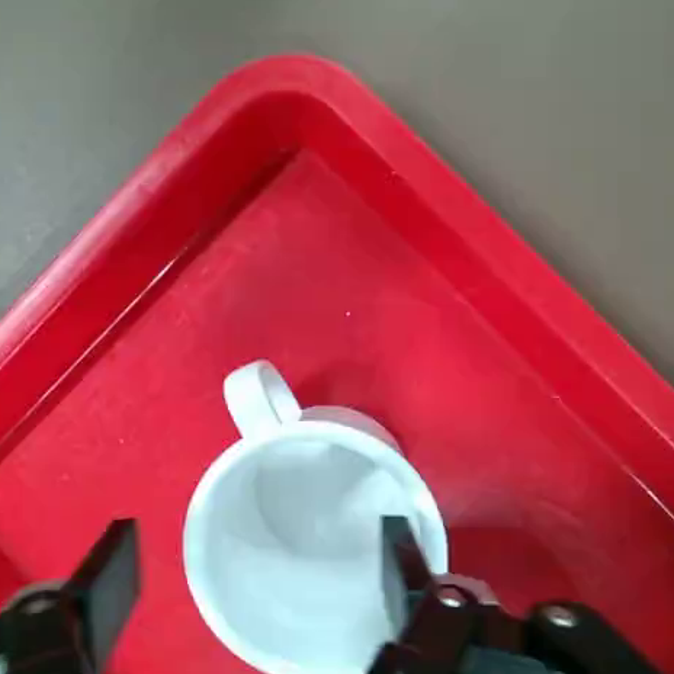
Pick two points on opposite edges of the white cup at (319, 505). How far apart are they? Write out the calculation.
Physical size ~ 9.2 cm
Edges: (237, 656), (366, 420)
Apparent size = sqrt((366 - 237)**2 + (656 - 420)**2) = 269 px
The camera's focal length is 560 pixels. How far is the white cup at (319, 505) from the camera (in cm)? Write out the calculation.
Depth = focal length * physical size / apparent size = 560 * 9.2 / 269 = 19.2 cm
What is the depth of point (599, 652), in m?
0.09
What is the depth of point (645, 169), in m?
0.21
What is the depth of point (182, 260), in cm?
23.2
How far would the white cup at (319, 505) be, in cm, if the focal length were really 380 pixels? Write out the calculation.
Depth = focal length * physical size / apparent size = 380 * 9.2 / 269 = 13.0 cm
